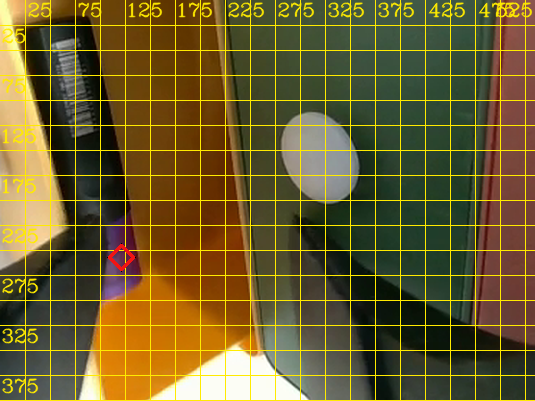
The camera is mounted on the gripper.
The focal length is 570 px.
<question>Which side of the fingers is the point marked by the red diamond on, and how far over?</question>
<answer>3.1 centimeters to the left</answer>
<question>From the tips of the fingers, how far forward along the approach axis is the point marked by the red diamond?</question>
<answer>~2.6 centimeters</answer>
